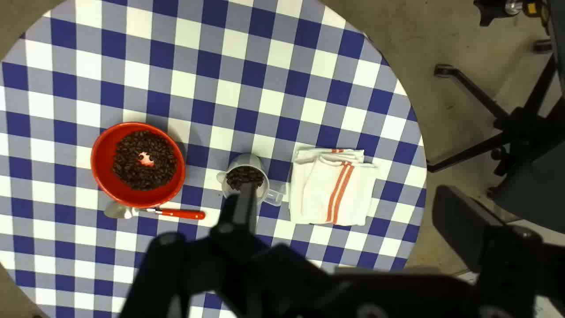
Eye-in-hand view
the folded white dish towel near 333,190 physical width (cm) = 17
the red-handled spoon near 176,213 distance from lens (cm) = 66
